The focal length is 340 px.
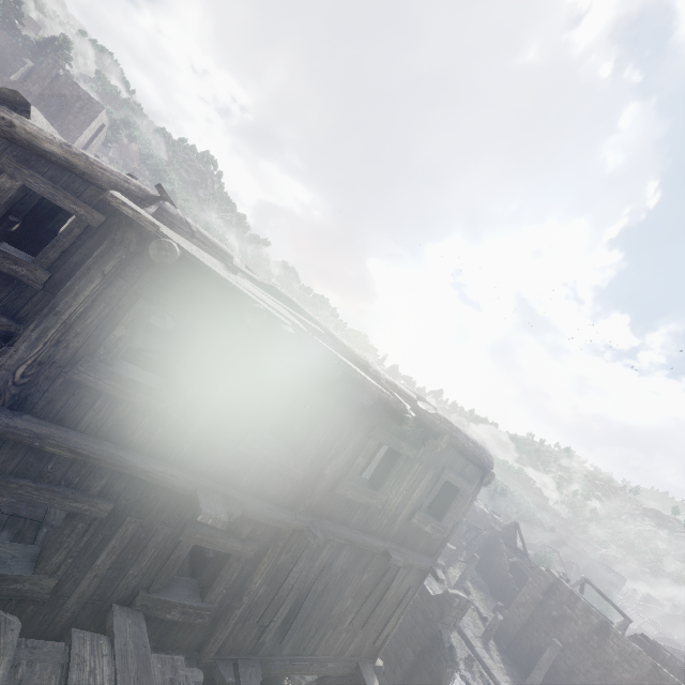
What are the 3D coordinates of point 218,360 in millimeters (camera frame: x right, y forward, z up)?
(-1748, 4844, -250)

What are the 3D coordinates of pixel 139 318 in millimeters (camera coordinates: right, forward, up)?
(-2491, 4207, 296)

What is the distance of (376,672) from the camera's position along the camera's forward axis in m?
8.34

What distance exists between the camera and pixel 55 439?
397cm

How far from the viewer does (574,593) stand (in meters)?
25.1

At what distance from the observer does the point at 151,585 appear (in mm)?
5066

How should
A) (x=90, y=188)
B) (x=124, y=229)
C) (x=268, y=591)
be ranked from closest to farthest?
(x=124, y=229) < (x=90, y=188) < (x=268, y=591)

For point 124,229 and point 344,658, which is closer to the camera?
point 124,229

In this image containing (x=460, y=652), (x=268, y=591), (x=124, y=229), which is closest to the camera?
(x=124, y=229)

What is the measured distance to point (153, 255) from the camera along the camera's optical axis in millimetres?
3117

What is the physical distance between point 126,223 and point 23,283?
2.94m

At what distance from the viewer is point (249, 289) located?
4.13m

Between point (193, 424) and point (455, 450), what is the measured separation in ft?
18.5

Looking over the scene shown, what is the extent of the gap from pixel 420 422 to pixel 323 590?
12.6 feet

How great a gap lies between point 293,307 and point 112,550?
4206 mm

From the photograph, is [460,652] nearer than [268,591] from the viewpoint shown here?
No

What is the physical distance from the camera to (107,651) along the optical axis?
13.3ft

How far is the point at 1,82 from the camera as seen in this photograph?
3575cm

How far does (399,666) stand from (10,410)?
15258mm

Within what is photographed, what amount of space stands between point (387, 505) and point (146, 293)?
602cm

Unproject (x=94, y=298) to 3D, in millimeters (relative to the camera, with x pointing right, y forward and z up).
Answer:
(-2865, 3961, 514)

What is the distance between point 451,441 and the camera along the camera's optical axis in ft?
24.7

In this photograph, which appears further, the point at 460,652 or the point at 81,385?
the point at 460,652
